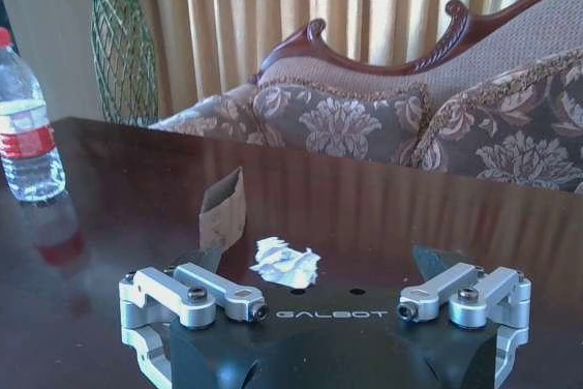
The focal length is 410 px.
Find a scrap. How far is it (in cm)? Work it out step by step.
Position in the image: (283, 263)
Opposite edges: (256, 254), (318, 274)
Size in the image = sqrt((318 - 256)^2 + (274 - 254)^2) = 65 px
Physical size: about 5.7 cm
Distance = focal length * physical size / size in the image = 410 * 5.7 / 65 = 36.0 cm
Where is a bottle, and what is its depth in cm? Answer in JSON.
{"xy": [18, 115], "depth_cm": 46.3}
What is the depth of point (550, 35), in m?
1.359
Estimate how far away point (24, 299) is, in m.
0.357
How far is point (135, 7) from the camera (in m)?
1.990
